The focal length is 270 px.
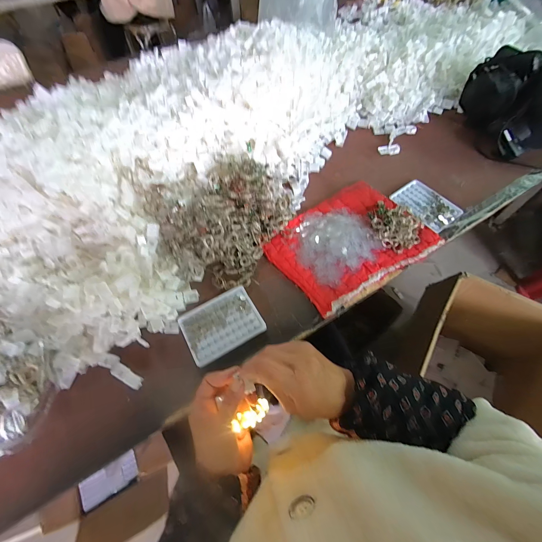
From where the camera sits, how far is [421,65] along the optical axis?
0.758 meters

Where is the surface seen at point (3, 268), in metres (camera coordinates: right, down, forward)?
(-0.472, -0.004, 0.469)

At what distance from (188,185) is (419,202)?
1.695 feet

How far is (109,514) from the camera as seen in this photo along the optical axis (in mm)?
766

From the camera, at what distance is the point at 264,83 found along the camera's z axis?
0.611 m

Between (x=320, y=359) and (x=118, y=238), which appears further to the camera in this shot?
(x=118, y=238)

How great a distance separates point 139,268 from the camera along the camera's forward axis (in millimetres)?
471

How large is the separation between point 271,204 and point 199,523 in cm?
49.8

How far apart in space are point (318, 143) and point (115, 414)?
28.74 inches

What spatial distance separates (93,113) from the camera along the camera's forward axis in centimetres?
51.5

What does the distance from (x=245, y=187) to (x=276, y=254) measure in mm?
151

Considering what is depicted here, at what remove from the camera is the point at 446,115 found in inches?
30.05

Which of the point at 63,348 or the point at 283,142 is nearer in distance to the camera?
the point at 63,348

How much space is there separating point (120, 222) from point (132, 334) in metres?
0.201

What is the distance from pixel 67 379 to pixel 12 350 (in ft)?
0.292

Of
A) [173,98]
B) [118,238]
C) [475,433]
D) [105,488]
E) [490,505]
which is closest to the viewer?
[490,505]

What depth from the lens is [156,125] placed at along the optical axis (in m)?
0.554

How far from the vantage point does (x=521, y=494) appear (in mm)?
185

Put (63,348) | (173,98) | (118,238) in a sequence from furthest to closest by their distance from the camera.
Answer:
1. (173,98)
2. (118,238)
3. (63,348)

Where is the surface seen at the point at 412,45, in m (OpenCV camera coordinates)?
(0.395, -0.632, 0.744)

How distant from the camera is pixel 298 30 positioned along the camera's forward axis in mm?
714

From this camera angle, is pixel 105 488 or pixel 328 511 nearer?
pixel 328 511

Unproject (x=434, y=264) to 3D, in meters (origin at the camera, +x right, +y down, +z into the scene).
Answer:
(0.842, -0.034, 1.366)
